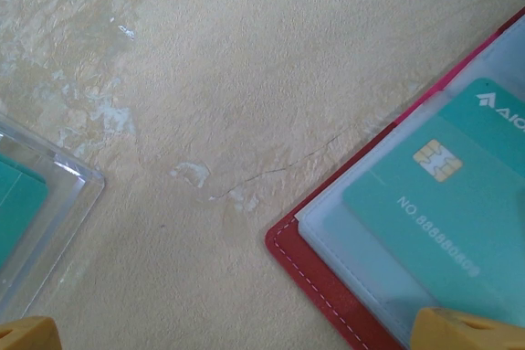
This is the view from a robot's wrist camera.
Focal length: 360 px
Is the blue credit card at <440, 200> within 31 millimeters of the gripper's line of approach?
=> No.
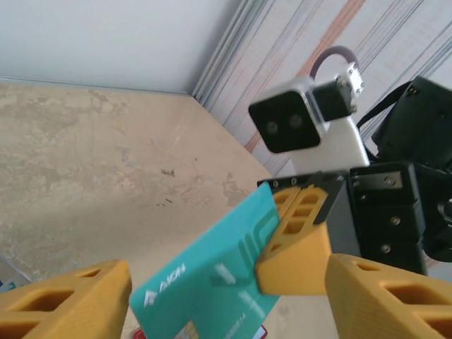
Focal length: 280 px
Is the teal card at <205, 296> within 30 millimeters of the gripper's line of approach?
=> Yes.
